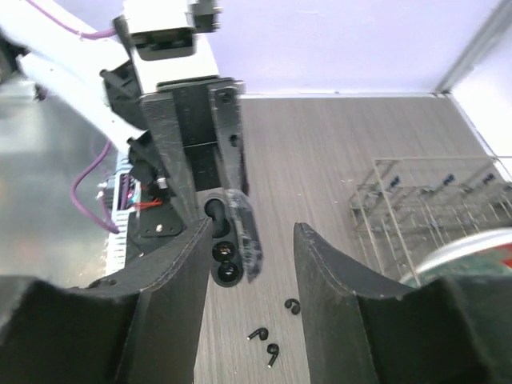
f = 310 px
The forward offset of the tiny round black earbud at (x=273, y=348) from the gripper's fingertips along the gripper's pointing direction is 3.4 centimeters.
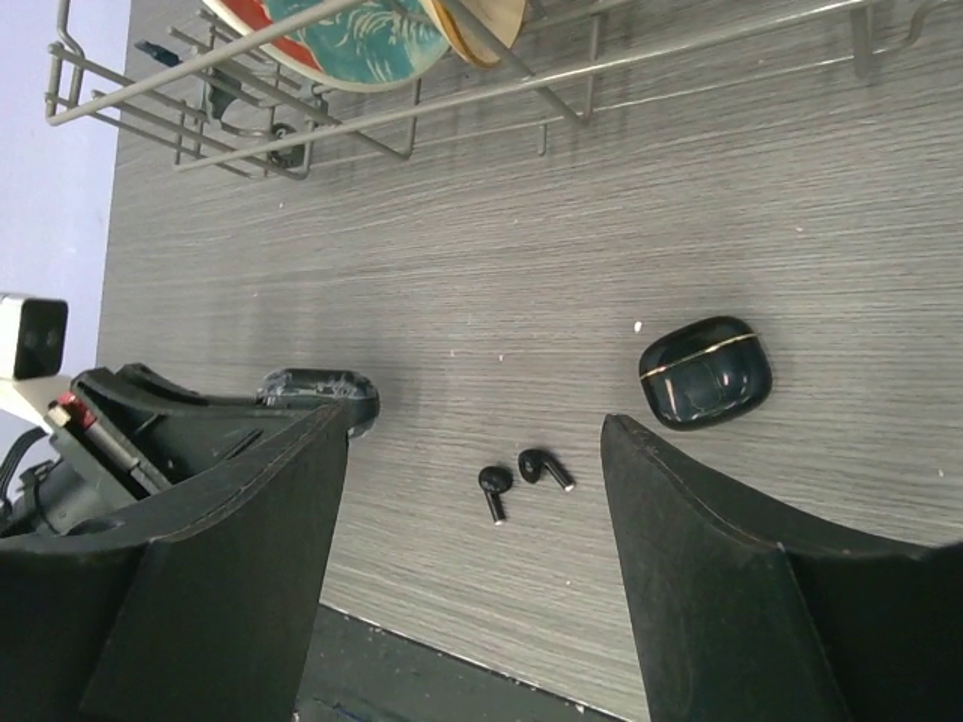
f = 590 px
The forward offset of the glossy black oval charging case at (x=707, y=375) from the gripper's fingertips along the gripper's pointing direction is 7.2 centimeters.
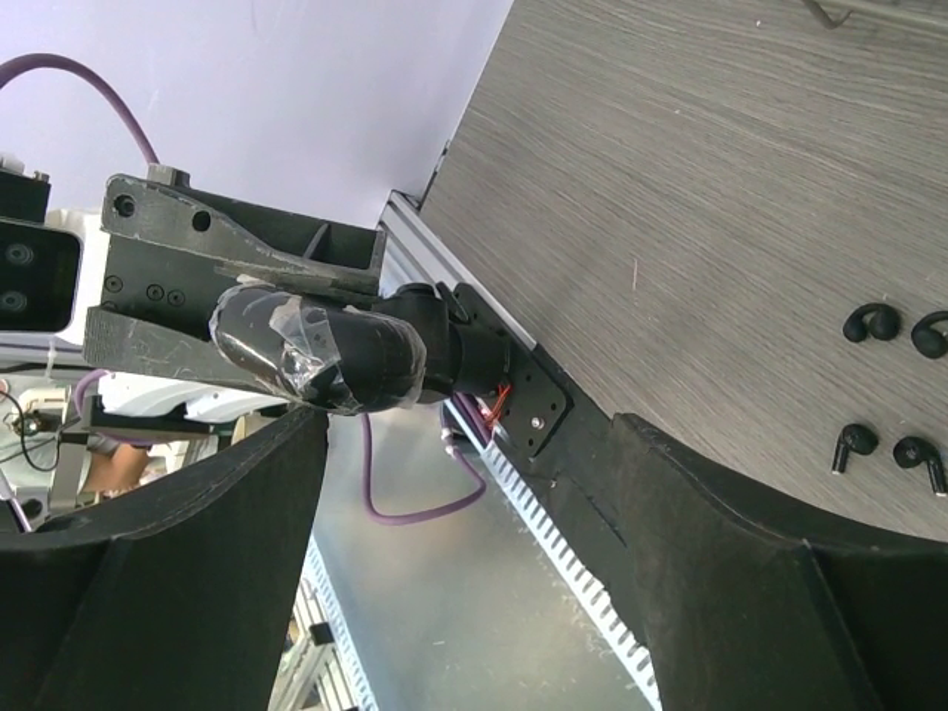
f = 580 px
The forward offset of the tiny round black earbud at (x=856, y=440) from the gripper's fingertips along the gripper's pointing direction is 8.4 centimeters.
